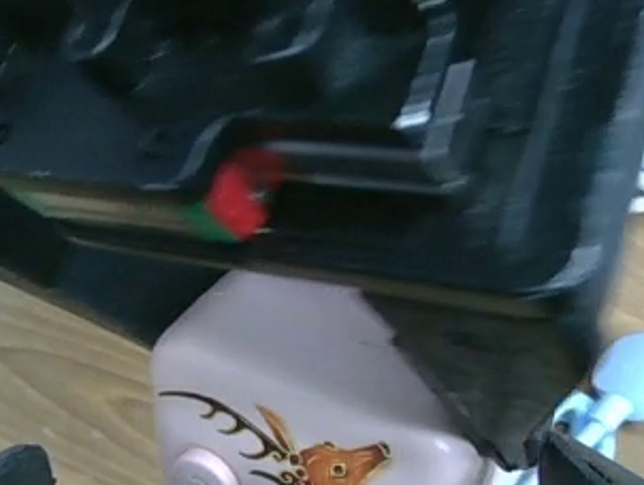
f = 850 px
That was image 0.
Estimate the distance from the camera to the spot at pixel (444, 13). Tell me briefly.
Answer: Around 0.066 m.
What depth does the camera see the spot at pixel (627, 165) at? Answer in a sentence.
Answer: It's 0.067 m away.
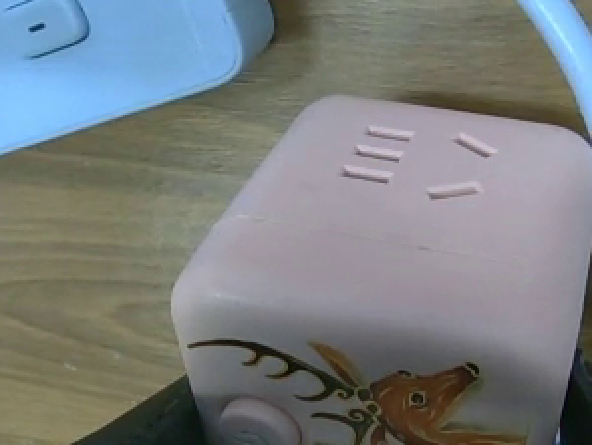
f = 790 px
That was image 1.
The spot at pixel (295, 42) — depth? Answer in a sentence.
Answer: The depth is 0.185 m.
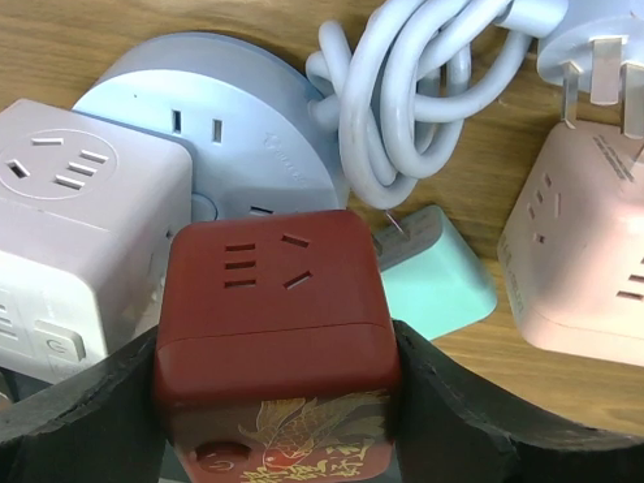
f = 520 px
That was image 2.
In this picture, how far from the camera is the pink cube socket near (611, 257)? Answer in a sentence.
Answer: It's 0.144 m away.
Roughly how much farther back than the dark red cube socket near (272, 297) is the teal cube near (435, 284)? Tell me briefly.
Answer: Around 0.075 m deeper.
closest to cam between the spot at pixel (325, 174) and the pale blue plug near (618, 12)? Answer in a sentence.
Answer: That's the pale blue plug near (618, 12).
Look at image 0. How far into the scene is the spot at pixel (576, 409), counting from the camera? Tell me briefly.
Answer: 0.327 m, roughly.
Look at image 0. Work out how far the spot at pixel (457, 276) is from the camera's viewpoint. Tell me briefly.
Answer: About 0.068 m.
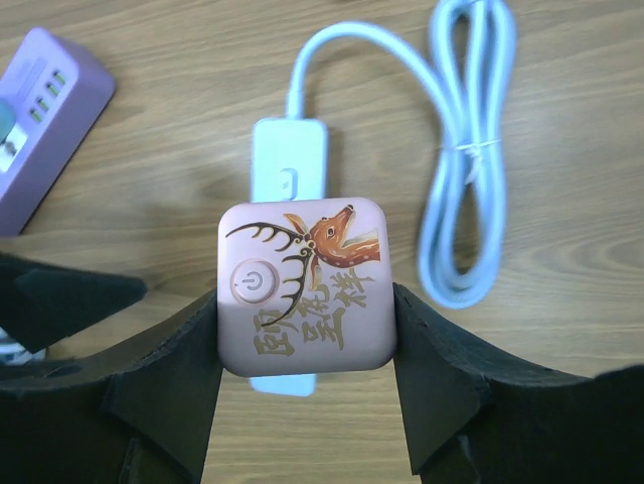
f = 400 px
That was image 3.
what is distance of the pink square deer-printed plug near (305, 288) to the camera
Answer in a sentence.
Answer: It's 0.122 m away.
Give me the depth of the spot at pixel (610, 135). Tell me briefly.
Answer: Around 0.224 m.
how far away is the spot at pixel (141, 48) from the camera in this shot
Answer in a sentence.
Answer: I'd estimate 0.273 m.
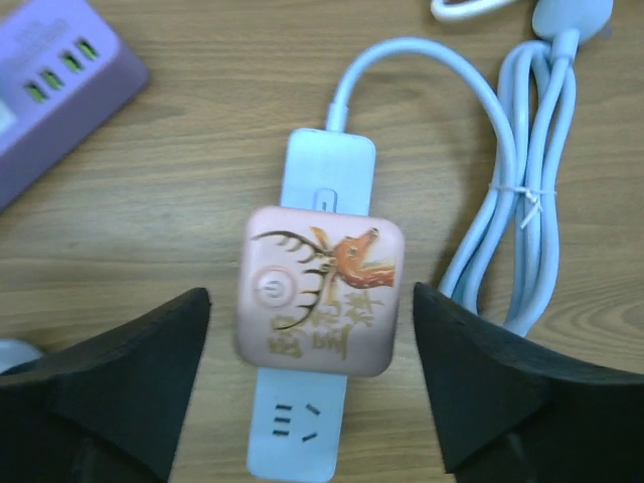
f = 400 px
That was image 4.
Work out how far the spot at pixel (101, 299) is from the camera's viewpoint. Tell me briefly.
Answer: Maybe 0.215 m.
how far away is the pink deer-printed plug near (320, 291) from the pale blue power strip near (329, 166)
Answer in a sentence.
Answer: I'd say 0.081 m.
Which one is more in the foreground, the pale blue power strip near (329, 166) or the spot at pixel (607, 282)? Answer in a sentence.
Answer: The pale blue power strip near (329, 166) is nearer the lens.
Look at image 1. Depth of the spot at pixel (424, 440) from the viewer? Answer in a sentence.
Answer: The camera is 0.110 m from the spot at pixel (424, 440).
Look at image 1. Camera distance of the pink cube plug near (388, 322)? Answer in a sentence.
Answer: I'd estimate 0.101 m.
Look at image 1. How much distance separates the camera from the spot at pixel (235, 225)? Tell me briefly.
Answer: Roughly 0.116 m from the viewpoint.
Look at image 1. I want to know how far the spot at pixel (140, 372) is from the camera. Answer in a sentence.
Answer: That's 0.225 m.
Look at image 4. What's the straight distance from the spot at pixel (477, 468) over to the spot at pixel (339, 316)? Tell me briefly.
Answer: Somewhere around 0.060 m.
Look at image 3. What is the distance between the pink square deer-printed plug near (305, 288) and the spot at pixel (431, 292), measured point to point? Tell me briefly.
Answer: About 0.137 m, straight-line.
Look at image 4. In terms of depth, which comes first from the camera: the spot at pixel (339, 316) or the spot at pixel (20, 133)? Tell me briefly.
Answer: Should be the spot at pixel (339, 316).
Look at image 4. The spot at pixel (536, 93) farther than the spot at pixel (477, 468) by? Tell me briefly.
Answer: About 0.137 m further away.
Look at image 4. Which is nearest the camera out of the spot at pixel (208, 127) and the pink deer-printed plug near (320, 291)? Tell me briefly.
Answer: Looks like the pink deer-printed plug near (320, 291).
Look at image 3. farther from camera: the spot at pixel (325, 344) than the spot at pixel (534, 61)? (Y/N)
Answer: N
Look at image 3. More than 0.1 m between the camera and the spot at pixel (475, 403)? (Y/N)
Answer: N
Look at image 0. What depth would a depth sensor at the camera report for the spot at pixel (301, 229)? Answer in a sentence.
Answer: The depth is 0.077 m.
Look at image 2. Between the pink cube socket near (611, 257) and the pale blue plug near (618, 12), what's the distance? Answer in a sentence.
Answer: My estimate is 0.062 m.
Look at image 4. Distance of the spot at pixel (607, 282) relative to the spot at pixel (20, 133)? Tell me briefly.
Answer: Best guess: 0.320 m.
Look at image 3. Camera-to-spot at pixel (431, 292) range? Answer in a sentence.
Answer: The depth is 0.238 m.
